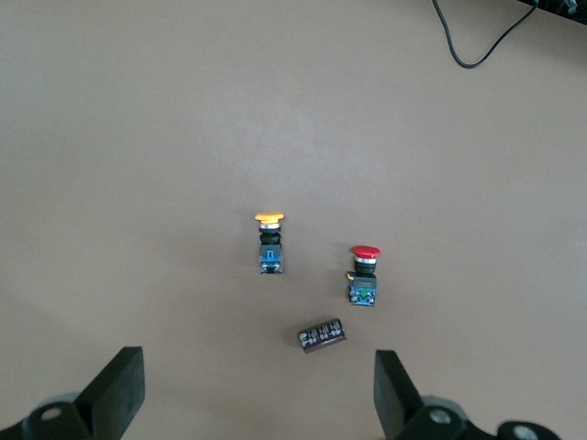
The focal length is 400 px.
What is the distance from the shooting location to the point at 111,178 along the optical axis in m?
0.550

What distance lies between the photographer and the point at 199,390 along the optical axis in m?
0.570

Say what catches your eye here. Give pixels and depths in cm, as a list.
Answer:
- red-capped button (363, 274): 53.8 cm
- yellow-capped button (270, 242): 52.6 cm
- black cylinder (323, 333): 53.8 cm

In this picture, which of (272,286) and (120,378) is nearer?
(120,378)

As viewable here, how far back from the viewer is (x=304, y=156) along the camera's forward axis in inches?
21.52

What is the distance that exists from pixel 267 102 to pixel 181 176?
0.517 feet

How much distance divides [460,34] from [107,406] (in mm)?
591

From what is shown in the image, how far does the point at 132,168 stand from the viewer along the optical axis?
1.801ft

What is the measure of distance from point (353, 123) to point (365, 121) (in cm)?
1.7

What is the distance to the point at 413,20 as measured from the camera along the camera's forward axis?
533mm

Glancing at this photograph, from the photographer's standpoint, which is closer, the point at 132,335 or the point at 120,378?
the point at 120,378

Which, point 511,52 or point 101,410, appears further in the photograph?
point 511,52

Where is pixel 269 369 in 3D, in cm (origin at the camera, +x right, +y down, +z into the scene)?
(-3.5, 21.5, 56.8)

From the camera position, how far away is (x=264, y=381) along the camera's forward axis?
1.867 feet

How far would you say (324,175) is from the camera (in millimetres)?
548

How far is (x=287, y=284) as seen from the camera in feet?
1.835

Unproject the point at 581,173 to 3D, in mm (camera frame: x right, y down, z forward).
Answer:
(400, -65, 547)

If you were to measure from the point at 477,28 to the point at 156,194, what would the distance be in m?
0.498
